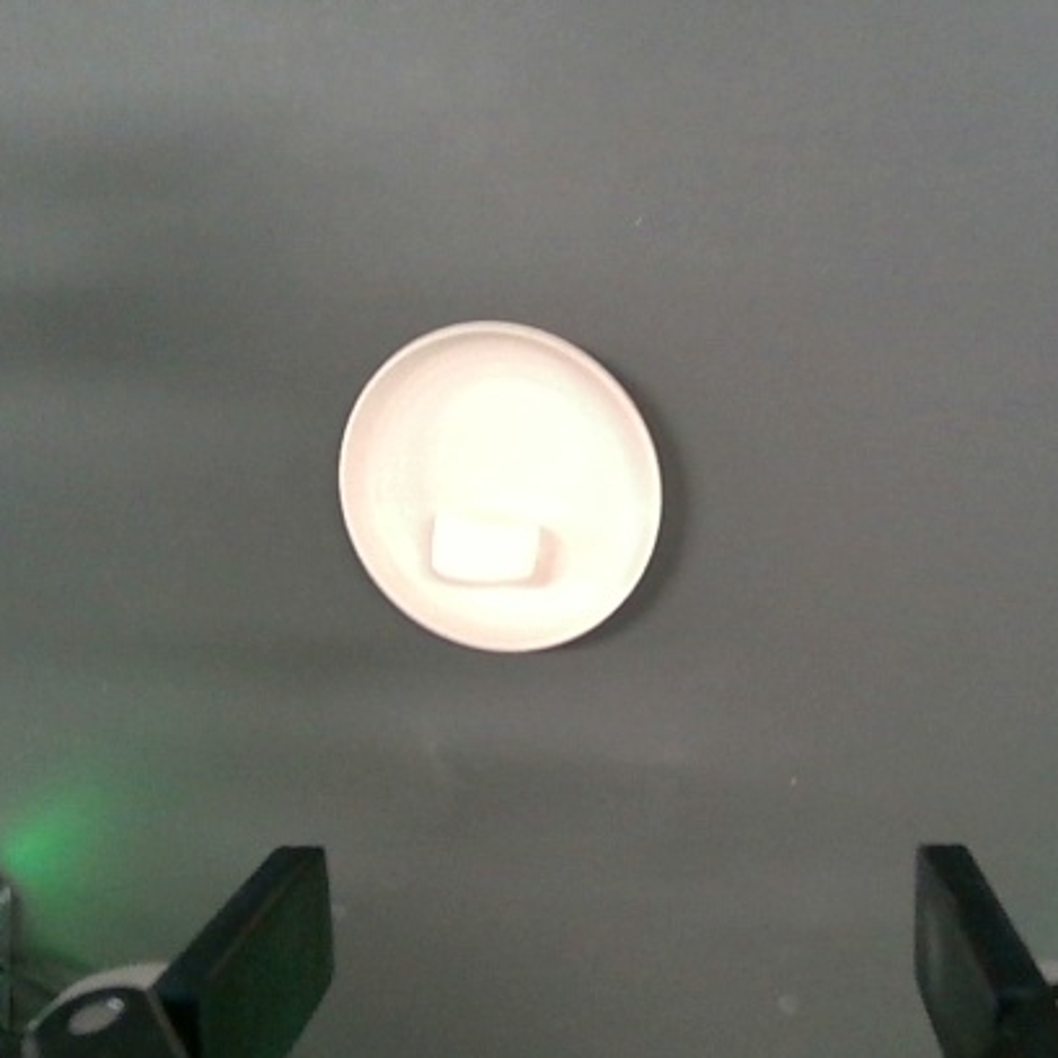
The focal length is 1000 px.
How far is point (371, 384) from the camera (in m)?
0.586
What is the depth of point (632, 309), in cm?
58.0
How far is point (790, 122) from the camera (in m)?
0.545
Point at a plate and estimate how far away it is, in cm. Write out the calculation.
Position in the image: (500, 461)
Endpoints: (382, 367), (618, 603)
Apparent span = sqrt((618 - 382)**2 + (603 - 367)**2) = 334 px
Actual span ~ 19.6 cm
Depth = focal length * actual span / apparent span = 1000 * 19.6 / 334 = 58.7 cm
